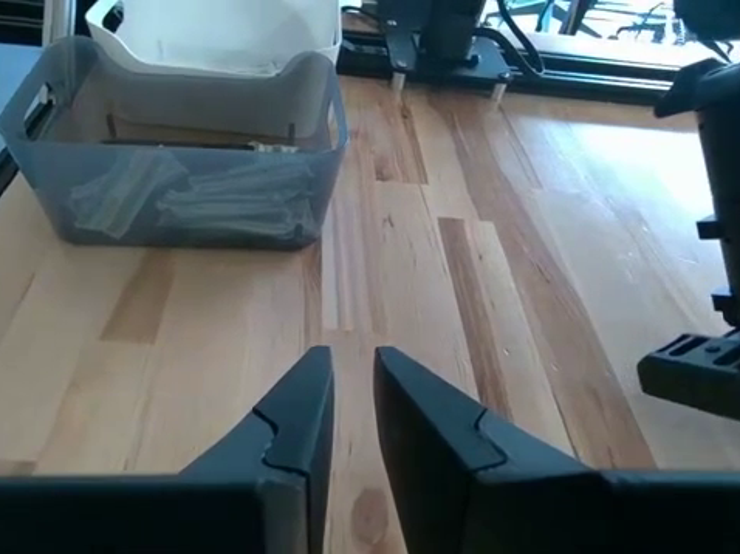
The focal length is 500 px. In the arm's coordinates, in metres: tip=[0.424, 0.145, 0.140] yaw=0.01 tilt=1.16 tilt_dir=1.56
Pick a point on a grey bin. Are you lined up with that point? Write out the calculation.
Grey bin: at (189, 161)
Going straight down, the gripper lands: below the image
Gap right in the image ≈ -0.077 m
Gap up in the image ≈ 0.187 m
Image right, in the arm's axes = (cos(yaw), sin(yaw)) = (cos(0.01), sin(0.01)) = (1.000, 0.010)
Image up, in the arm's axes = (-sin(yaw), cos(yaw)) = (-0.010, 1.000)
Move = gap right * image right + gap up * image up = -0.077 * (1.000, 0.010) + 0.187 * (-0.010, 1.000) = (-0.079, 0.186) m
Target = tip + move = (0.424, 0.145) + (-0.079, 0.186) = (0.345, 0.331) m
Length of the move = sqrt((-0.079)^2 + 0.186^2) = 0.202 m
Lined up (within 0.02 m)? 0.202 >= 0.02, so no
